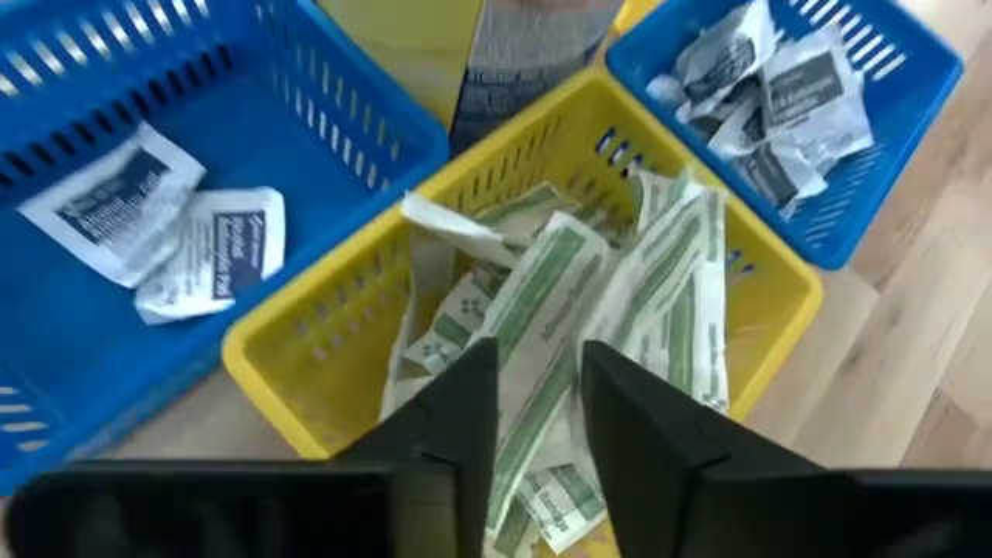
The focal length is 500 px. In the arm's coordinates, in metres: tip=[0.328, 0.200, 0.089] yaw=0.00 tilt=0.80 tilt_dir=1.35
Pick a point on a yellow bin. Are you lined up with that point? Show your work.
Yellow bin: at (295, 349)
Spot straight below the gripper: (514, 396)
Offset right in the picture ≈ -0.061 m
Offset up in the picture ≈ 0.015 m
Picture right, in the arm's axes = (cos(yaw), sin(yaw)) = (cos(0.00), sin(0.00)) = (1.000, 0.000)
Picture up, in the arm's axes = (-sin(yaw), cos(yaw)) = (0.000, 1.000)
Move = offset right × picture right + offset up × picture up = -0.061 × (1.000, 0.000) + 0.015 × (0.000, 1.000) = (-0.061, 0.015) m
New position = tip + move = (0.328, 0.200) + (-0.061, 0.015) = (0.267, 0.215) m
Length of the move = √((-0.061)² + 0.015²) = 0.063 m
Lined up (within 0.02 m)? 0.063 ≥ 0.02, so no
